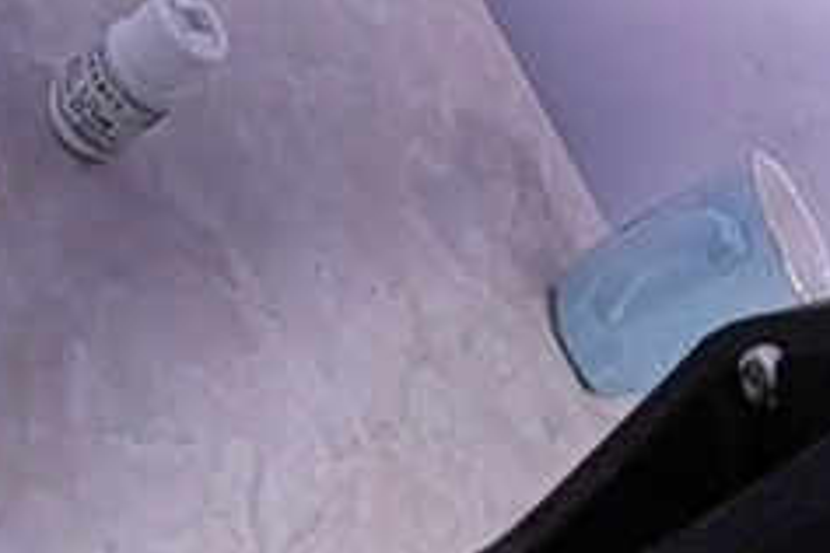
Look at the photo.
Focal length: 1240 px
If the pale blue mug at column 730, row 253 were pushed sideways toward the image's nearest edge, would it go left or right?
Right
After rotating the image 180 degrees, would the small white vial at column 155, row 54 be shown lower than the pale blue mug at column 730, row 253?
Yes
If the photo were flipped upside down, which of the small white vial at column 155, row 54 or the pale blue mug at column 730, row 253 would end up nearer the bottom edge?
The small white vial
If the picture were mirrored horizontally, on which side of the small white vial at column 155, row 54 would the pale blue mug at column 730, row 253 show up, left or right?
Left
